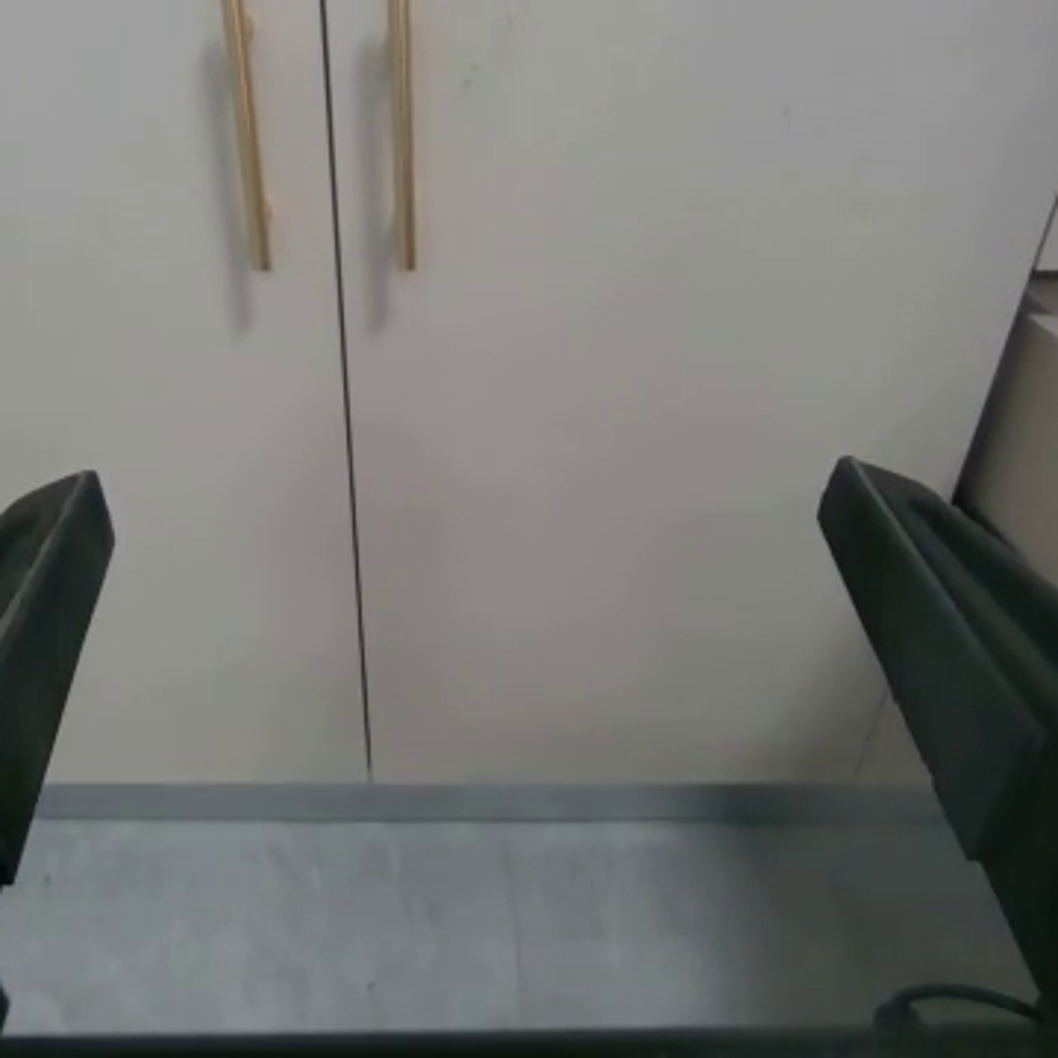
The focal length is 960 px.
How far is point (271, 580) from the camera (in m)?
0.676
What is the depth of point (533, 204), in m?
0.525
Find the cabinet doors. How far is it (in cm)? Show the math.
Position in the image: (642, 351)
Endpoints: (351, 390), (985, 390)
Span in the image = 985 - 351 = 634 px
Real span: about 38.9 cm
Distance from the camera = focal length * real span / span in the image = 960 * 38.9 / 634 = 58.9 cm
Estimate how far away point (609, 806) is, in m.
0.875
